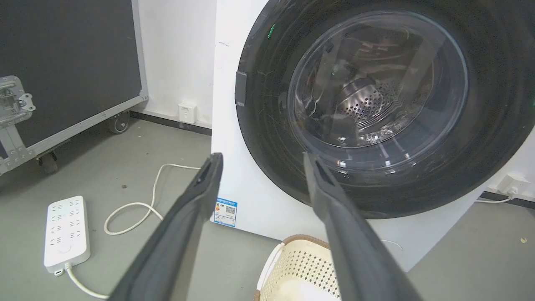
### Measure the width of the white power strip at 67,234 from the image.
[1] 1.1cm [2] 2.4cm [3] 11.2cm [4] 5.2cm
[3]

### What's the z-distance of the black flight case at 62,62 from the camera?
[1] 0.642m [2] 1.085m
[1]

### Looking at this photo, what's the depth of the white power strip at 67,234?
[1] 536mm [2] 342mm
[1]

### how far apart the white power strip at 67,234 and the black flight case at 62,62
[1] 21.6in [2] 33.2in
[1]

